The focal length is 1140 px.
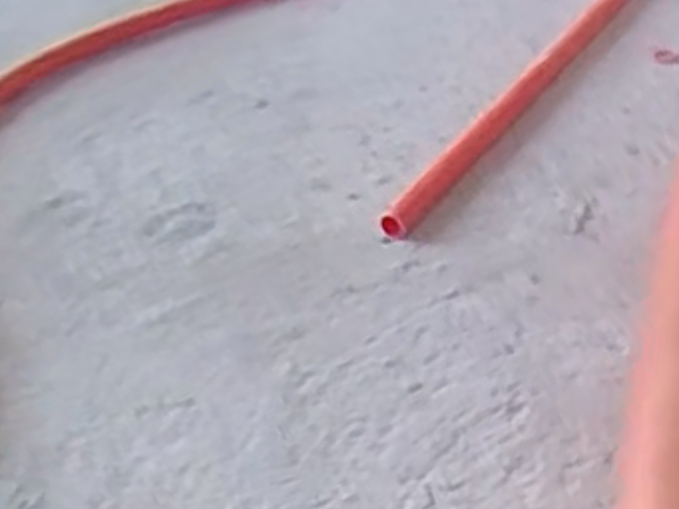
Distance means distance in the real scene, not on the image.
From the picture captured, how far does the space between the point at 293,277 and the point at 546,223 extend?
186 millimetres

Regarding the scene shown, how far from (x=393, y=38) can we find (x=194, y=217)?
33.5 cm

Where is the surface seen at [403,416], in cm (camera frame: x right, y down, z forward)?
(3.8, 9.7, 67.3)

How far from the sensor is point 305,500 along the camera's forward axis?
24.72 inches

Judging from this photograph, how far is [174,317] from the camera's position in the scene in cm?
78.4

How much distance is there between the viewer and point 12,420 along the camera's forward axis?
718 mm

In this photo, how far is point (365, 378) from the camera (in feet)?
2.310

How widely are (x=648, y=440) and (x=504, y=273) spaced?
371mm

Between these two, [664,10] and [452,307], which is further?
[664,10]

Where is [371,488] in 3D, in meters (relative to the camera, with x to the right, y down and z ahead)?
(0.018, 0.130, 0.628)

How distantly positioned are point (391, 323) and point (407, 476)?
5.41 inches

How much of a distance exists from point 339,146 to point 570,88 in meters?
0.216

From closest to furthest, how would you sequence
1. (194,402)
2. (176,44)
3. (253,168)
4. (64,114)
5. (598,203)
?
(194,402) < (598,203) < (253,168) < (64,114) < (176,44)

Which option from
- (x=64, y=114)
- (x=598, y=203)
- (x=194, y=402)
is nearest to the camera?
(x=194, y=402)

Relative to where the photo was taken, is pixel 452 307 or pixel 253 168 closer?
pixel 452 307

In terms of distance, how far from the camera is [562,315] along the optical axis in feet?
2.411

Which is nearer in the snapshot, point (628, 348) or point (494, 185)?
point (628, 348)

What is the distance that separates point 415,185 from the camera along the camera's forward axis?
849mm

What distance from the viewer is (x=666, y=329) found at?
41.0cm

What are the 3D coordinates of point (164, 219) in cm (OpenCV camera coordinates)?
(-13.4, -2.6, 89.4)

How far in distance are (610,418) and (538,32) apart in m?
0.567

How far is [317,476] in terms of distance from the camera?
0.642 meters

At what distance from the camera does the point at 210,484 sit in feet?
2.119
